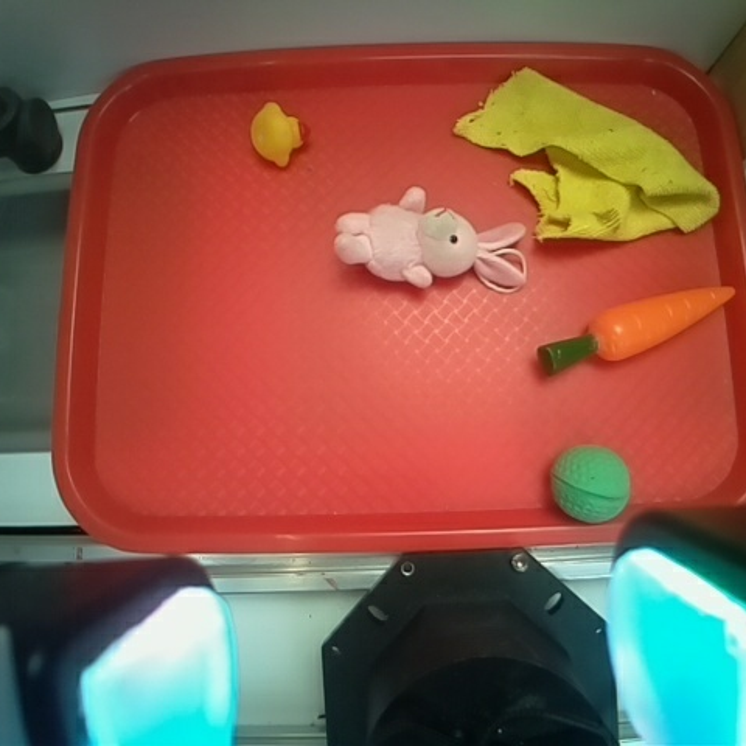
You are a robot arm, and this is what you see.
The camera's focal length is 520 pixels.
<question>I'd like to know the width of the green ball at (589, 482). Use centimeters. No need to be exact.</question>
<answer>4</answer>
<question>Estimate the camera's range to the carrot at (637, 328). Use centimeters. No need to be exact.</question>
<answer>29</answer>
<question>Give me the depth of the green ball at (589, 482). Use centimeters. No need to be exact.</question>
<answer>27</answer>
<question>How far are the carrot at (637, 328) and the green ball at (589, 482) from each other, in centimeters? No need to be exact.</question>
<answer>9</answer>
